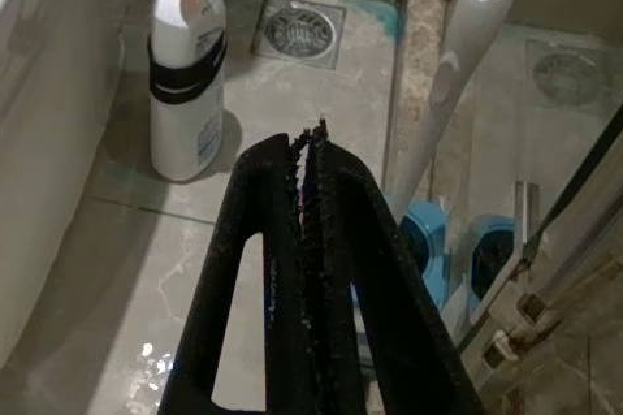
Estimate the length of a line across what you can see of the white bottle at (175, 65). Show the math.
Real size: about 7.0 cm
Edges: (148, 65), (225, 65)
Apparent size = 225 - 148 = 77 px
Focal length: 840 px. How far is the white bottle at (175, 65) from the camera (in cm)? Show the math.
Distance = focal length * real size / apparent size = 840 * 7.0 / 77 = 76.4 cm
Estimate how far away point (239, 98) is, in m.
0.94
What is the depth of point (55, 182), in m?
0.77
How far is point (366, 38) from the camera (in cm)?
99.6
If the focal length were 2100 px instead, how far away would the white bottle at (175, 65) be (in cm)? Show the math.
Distance = focal length * real size / apparent size = 2100 * 7.0 / 77 = 190.9 cm
